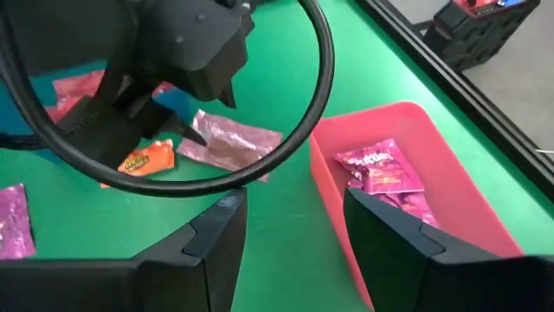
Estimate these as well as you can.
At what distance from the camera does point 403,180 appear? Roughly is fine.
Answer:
31 centimetres
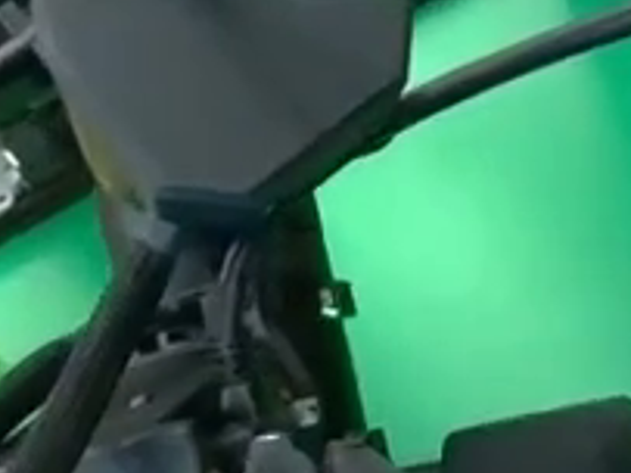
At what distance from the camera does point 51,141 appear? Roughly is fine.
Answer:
66 centimetres
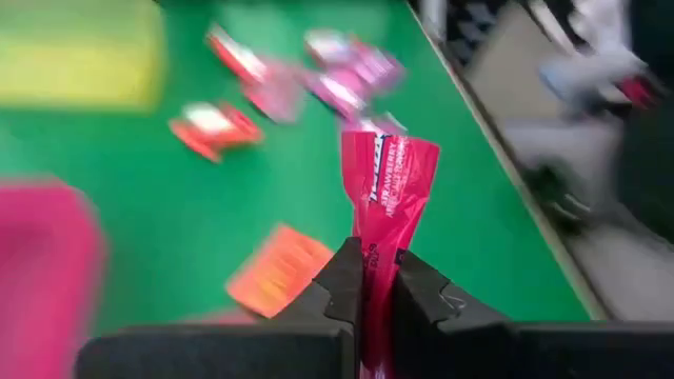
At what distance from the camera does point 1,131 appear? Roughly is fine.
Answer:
34 centimetres
